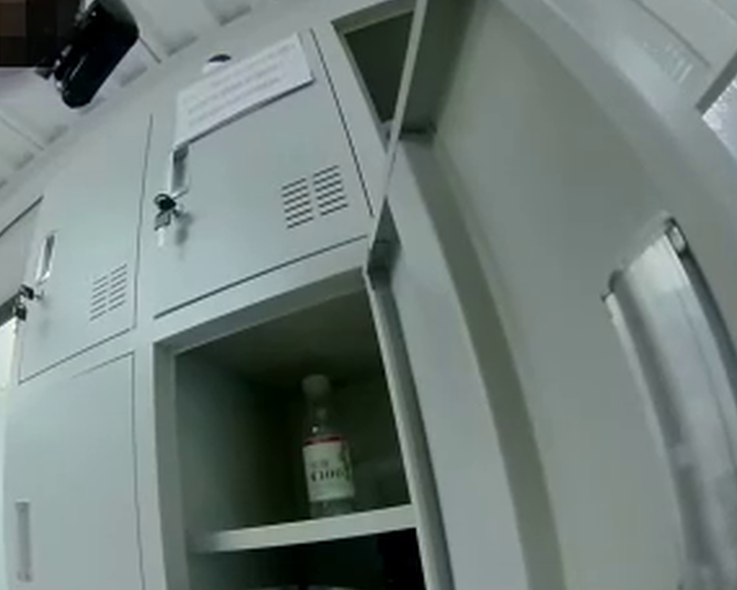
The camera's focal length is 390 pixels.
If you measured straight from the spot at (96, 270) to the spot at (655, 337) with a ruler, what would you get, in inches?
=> ~22.9 in
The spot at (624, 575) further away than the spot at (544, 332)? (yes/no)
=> no
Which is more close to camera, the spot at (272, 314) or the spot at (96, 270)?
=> the spot at (272, 314)
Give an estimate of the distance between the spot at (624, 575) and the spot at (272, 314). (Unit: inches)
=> ~13.5 in
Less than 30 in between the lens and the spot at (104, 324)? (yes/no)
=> yes
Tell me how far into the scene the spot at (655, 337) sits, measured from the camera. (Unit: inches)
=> ~3.6 in
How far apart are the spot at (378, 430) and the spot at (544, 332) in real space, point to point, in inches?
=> ~22.9 in
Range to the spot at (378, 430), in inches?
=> ~26.7 in
